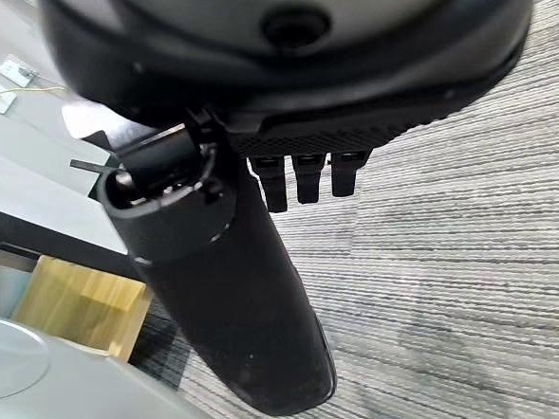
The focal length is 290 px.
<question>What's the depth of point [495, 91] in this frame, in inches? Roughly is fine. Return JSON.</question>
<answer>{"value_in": 10}</answer>
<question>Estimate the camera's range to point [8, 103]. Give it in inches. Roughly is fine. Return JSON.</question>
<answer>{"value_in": 37}</answer>
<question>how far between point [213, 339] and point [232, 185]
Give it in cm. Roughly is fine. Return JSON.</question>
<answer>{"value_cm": 4}</answer>
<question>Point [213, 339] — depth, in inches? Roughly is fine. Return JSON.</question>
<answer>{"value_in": 3}</answer>
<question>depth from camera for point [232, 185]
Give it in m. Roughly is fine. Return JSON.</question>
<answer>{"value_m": 0.06}</answer>
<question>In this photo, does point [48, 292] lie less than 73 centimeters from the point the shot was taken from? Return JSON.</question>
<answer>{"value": true}</answer>
